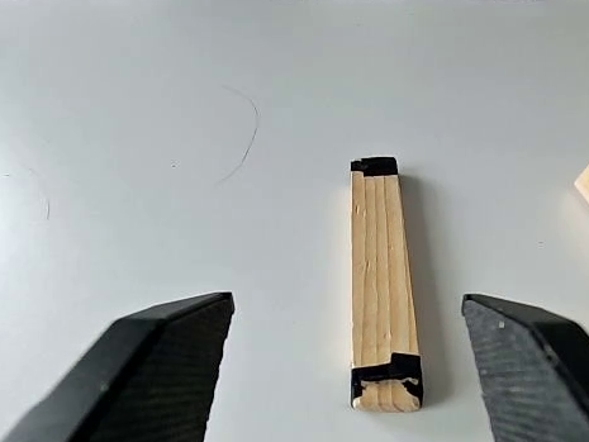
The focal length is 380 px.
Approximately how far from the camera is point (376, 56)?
1.019 ft

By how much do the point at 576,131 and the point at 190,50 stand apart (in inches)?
11.27

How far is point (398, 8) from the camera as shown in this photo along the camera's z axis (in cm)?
37.7

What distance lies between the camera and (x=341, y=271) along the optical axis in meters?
0.166

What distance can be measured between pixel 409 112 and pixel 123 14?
11.49 inches

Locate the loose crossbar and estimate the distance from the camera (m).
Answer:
(384,280), 0.148 m

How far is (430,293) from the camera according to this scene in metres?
0.153

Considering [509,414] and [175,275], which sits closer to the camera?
[509,414]

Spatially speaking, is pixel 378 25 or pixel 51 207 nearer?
pixel 51 207

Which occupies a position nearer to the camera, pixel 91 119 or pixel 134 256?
pixel 134 256

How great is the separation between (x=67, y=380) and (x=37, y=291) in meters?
0.142

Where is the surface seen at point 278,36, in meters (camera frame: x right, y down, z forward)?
(-0.011, -0.150, 0.347)

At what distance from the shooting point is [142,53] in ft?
1.116

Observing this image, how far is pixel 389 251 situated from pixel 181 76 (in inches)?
8.84

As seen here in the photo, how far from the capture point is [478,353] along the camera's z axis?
0.266 ft

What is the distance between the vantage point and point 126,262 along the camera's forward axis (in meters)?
0.185

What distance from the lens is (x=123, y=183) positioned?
229 millimetres

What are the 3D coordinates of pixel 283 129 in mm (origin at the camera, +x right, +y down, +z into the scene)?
(-6, -56, 253)
